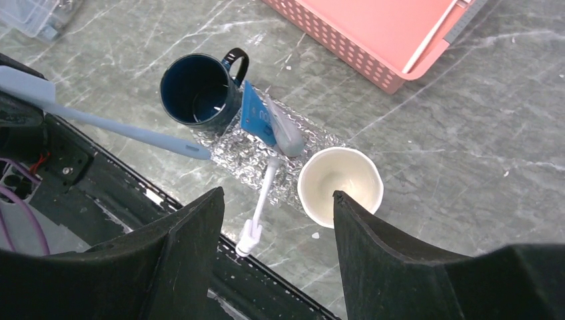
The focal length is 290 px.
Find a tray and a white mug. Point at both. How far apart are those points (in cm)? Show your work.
Tray: pixel (373, 31), depth ≈ 41.8 cm
White mug: pixel (340, 169), depth ≈ 32.2 cm
Difference in the image plane ≈ 20.7 cm
Depth difference = 41.8 - 32.2 = 9.6 cm
Total distance = √(difference in the image plane² + depth difference²) = √(20.7² + 9.6²) = 22.8 cm
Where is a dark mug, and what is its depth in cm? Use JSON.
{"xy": [200, 95], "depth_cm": 42.3}
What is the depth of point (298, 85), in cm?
42.4
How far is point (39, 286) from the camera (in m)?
0.044
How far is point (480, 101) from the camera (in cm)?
39.3
